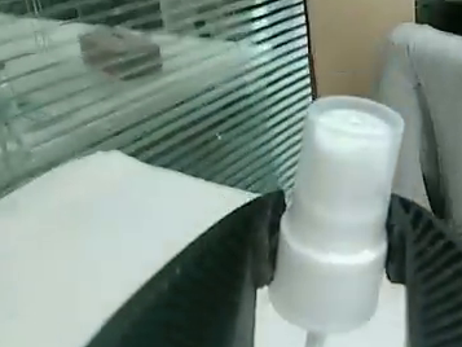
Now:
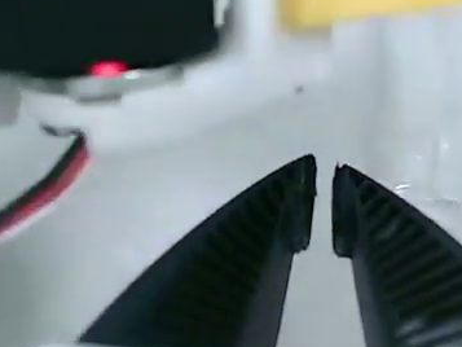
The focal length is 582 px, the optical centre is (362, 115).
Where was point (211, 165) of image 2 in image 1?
out of view
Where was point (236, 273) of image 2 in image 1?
on the gripper
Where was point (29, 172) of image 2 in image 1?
out of view
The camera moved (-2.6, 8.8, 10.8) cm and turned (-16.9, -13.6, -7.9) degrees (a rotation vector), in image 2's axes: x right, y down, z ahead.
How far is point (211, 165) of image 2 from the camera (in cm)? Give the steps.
In image 1: out of view, so can't triangulate
Depth by eye ≈ 30.3 cm
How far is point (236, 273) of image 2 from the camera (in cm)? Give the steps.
In image 1: it moves with the camera, so can't triangulate
Depth by eye ≈ 10.2 cm
